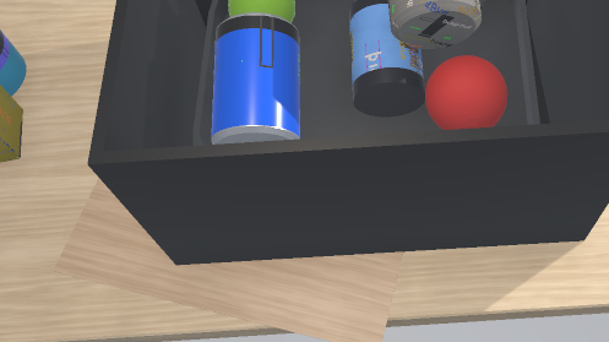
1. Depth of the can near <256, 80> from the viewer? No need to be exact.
Estimated at 22 inches.
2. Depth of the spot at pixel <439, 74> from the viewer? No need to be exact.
Estimated at 23 inches.
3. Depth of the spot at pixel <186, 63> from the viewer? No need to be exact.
Estimated at 29 inches.
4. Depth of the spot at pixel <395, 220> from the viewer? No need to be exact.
Estimated at 24 inches.
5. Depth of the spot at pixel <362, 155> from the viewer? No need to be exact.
Estimated at 19 inches.
